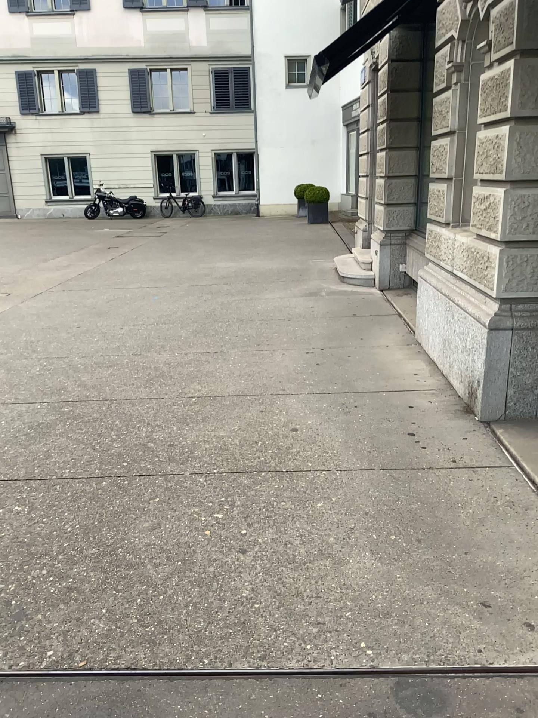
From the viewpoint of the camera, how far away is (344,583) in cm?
226

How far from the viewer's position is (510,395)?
354 centimetres

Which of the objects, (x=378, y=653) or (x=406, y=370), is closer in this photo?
(x=378, y=653)

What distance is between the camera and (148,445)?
3492 millimetres

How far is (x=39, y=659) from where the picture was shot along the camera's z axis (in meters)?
1.97

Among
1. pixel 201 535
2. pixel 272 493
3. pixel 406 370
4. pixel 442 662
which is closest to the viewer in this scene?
pixel 442 662

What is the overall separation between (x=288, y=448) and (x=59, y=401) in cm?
182

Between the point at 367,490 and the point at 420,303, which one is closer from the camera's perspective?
the point at 367,490

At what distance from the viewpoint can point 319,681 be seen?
5.87 ft

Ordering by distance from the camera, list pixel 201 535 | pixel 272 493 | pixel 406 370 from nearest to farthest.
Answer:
pixel 201 535 → pixel 272 493 → pixel 406 370

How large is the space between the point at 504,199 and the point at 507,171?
0.14m

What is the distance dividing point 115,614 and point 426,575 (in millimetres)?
1168

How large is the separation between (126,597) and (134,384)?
7.90 feet

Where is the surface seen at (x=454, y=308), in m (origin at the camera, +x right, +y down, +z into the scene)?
(1.27, -0.29, 4.06)

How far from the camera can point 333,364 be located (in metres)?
4.88

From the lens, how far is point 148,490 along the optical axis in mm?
2992

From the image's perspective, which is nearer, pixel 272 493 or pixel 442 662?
pixel 442 662

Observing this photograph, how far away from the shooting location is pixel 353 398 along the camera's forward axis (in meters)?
4.11

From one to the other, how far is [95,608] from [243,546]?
2.08 feet

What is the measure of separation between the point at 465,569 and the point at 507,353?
149cm

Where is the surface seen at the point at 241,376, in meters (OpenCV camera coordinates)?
(-0.21, 0.19, 4.66)

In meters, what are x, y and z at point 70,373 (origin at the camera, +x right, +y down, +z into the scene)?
(-1.58, 0.17, 4.77)

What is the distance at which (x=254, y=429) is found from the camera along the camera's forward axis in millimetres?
3656
